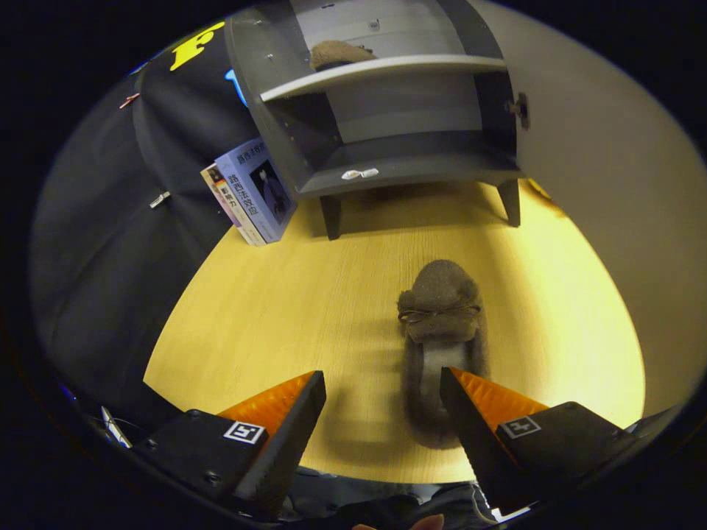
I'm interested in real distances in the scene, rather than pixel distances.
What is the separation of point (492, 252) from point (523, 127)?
223 mm

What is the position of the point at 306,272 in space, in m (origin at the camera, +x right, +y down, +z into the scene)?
(-0.084, 0.015, 0.428)

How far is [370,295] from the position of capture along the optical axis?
348 mm

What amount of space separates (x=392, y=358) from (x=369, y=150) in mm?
442

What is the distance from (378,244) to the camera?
0.421 m

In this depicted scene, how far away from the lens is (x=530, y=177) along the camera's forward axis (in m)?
0.219

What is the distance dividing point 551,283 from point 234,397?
0.507 meters

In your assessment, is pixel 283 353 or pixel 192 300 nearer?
pixel 283 353

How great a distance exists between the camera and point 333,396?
252 mm

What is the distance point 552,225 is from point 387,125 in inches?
17.53

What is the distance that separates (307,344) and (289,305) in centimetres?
9.0

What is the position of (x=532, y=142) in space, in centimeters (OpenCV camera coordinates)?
(19.5, -16.6, 18.3)

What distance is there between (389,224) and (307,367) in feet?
1.054

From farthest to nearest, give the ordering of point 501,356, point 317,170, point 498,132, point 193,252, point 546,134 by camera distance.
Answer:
1. point 193,252
2. point 317,170
3. point 498,132
4. point 501,356
5. point 546,134

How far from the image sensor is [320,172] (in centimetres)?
42.5

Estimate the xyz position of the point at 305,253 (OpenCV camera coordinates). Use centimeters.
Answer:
(-9.5, -2.6, 46.9)

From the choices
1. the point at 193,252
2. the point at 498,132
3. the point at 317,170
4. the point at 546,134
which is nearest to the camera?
the point at 546,134

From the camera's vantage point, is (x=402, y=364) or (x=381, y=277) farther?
(x=381, y=277)

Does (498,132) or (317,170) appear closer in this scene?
(498,132)

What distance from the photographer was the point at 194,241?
849 mm

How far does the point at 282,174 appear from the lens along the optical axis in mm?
341

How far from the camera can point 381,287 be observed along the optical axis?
351 millimetres

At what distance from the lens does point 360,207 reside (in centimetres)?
52.5
